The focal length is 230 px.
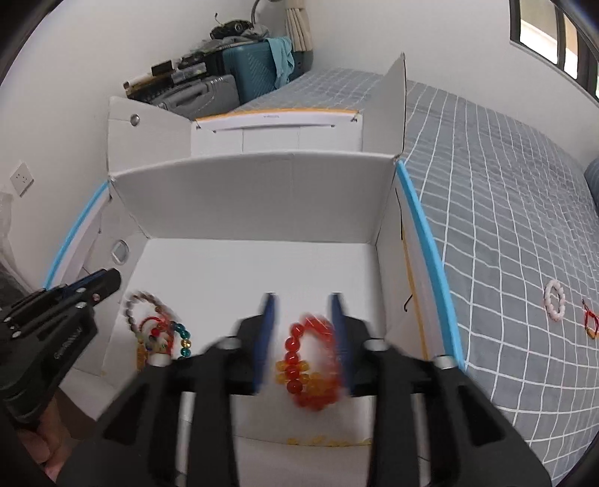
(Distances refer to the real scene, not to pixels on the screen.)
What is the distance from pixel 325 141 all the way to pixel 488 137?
0.64 m

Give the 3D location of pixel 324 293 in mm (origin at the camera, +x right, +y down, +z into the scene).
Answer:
(19, 52, 236)

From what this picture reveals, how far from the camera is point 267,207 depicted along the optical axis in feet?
0.79

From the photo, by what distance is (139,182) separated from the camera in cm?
21.4

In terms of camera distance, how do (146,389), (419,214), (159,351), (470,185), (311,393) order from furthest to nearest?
(470,185) → (159,351) → (311,393) → (419,214) → (146,389)

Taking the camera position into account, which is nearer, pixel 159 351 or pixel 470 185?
pixel 159 351

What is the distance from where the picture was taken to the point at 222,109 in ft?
2.37

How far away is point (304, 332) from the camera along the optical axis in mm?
207

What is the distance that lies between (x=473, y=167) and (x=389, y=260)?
0.43 m

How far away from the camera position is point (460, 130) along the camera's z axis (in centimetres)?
56.7

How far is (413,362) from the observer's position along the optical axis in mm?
68

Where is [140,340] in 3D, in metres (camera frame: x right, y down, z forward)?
(-0.182, 0.106, 0.189)

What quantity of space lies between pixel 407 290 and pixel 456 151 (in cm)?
52.6

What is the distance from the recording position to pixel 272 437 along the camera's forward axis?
0.15m

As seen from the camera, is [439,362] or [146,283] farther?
[146,283]

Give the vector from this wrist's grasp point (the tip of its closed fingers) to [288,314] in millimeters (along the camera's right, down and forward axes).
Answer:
(-18, 34, 93)

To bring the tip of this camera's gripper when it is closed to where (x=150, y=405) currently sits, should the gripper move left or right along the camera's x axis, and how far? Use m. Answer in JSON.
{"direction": "left", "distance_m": 0.045}

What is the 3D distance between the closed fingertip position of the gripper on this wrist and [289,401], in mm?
111

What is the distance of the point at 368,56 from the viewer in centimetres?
81.0

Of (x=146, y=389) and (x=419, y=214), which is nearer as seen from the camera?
(x=146, y=389)

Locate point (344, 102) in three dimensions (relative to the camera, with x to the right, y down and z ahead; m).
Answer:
(0.138, -0.497, 0.696)

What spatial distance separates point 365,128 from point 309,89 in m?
0.63

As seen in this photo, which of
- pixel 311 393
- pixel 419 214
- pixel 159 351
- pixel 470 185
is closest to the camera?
pixel 419 214

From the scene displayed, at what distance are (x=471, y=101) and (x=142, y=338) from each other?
130.5cm

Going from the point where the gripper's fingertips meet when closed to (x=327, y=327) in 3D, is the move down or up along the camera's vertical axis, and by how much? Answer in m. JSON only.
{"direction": "down", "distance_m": 0.043}

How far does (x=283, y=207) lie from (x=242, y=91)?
81.3 cm

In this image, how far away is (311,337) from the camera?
204 mm
